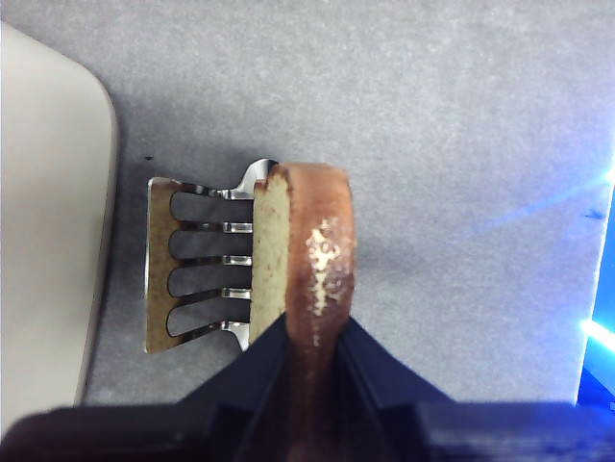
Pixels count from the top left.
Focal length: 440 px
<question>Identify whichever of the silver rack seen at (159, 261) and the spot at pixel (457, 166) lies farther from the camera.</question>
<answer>the spot at pixel (457, 166)</answer>
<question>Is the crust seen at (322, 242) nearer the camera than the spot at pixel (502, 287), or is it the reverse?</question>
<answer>the crust seen at (322, 242)</answer>
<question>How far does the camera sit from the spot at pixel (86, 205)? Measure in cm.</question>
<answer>around 22.6cm</answer>
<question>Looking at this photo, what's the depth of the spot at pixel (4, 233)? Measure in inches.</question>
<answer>around 7.0in</answer>
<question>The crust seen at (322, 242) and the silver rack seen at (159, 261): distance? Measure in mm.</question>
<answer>around 126mm</answer>
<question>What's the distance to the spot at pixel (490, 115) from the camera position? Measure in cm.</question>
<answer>around 23.3cm</answer>
